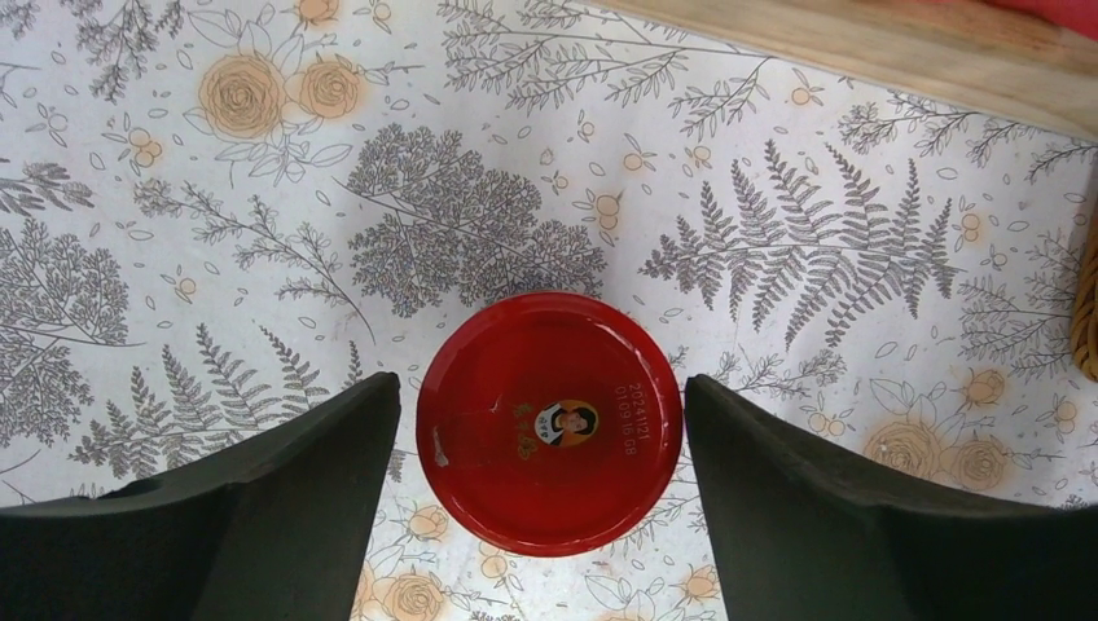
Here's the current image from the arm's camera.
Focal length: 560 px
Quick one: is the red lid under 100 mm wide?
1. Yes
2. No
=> 1
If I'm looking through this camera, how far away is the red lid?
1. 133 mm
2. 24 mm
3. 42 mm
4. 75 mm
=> 1
